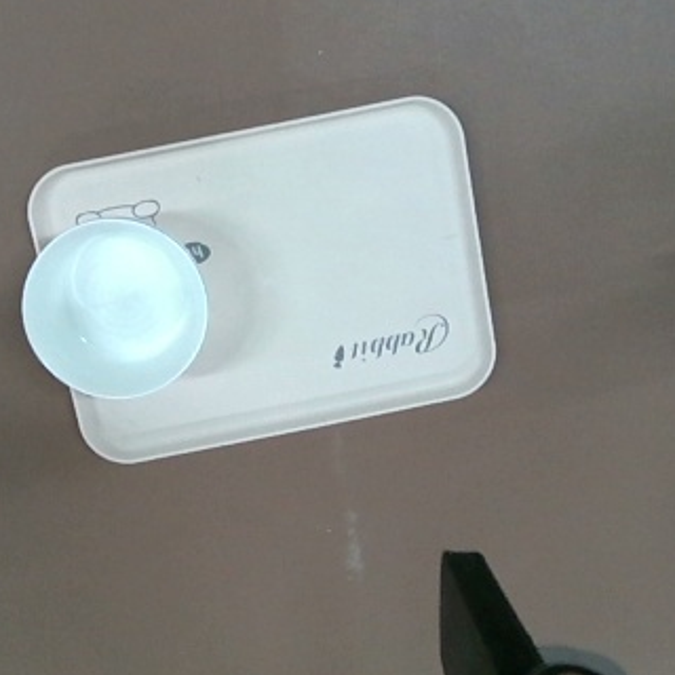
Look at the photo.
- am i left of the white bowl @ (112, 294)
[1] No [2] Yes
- 1
